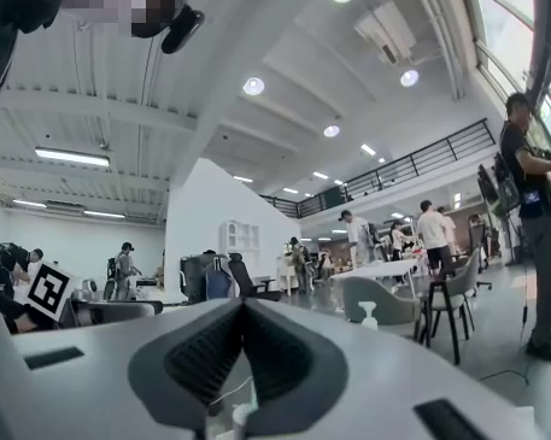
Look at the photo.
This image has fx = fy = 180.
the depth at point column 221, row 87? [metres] around 1.276 metres
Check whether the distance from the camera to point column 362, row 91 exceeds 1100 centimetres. no
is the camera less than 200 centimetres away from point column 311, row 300 no
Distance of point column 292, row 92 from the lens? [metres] around 5.211 metres
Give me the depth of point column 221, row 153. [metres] around 6.824 metres
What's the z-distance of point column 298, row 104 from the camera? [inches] around 226.9 inches
